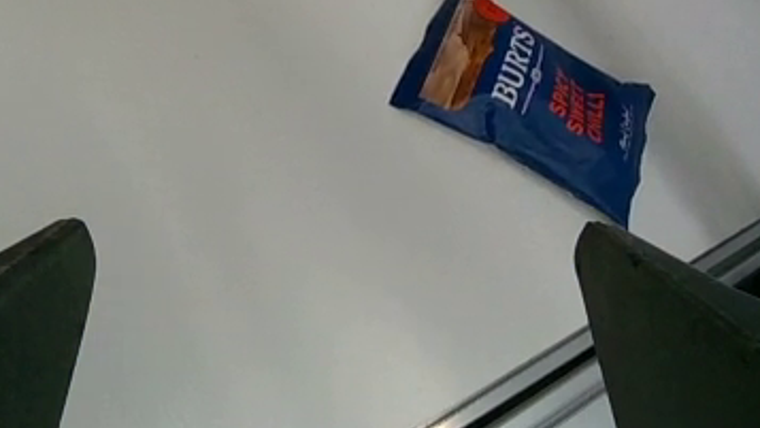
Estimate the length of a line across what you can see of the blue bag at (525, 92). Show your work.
True size: about 18.3 cm
Edge pixels: (423, 39), (642, 154)
Apparent size = sqrt((642 - 423)^2 + (154 - 39)^2) = 247 px
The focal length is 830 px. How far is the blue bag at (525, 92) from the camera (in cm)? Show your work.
Depth = focal length * true size / apparent size = 830 * 18.3 / 247 = 61.5 cm
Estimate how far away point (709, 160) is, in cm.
67.7
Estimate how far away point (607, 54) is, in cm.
68.8
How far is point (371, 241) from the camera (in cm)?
51.7
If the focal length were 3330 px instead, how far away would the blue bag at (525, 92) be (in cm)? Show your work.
Depth = focal length * true size / apparent size = 3330 * 18.3 / 247 = 246.7 cm
